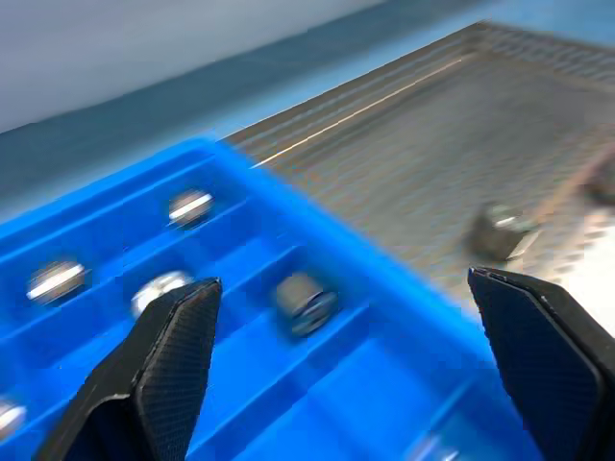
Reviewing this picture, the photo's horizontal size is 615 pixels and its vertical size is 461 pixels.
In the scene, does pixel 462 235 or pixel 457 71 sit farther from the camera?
pixel 457 71

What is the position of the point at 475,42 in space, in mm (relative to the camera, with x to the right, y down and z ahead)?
(262, -302, 583)

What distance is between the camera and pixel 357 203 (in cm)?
35.1

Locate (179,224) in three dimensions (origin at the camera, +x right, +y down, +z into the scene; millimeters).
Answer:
(-98, -8, 288)

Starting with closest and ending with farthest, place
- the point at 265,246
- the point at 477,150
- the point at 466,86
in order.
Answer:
1. the point at 265,246
2. the point at 477,150
3. the point at 466,86

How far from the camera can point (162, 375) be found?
67mm

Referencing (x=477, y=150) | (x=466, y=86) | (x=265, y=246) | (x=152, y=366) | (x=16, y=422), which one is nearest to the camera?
(x=152, y=366)

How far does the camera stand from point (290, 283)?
0.233m

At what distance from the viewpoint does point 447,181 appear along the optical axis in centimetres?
36.3

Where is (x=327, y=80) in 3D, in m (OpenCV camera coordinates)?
(0.027, -0.220, 0.533)

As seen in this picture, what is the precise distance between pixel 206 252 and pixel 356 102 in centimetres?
31.6

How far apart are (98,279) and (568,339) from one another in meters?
0.279

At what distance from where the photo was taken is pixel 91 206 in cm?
25.0

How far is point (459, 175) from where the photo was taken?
0.370 metres

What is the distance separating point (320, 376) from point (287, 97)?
392 mm

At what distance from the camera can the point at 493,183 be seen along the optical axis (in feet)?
1.173

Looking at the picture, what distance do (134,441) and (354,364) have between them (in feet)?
0.564

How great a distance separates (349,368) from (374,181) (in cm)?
20.7

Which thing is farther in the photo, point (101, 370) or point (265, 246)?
point (265, 246)

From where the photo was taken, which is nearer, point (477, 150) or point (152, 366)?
point (152, 366)

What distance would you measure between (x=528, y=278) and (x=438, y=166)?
0.319 meters

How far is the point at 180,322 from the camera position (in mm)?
76

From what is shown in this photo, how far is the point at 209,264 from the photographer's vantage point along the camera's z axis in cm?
26.9
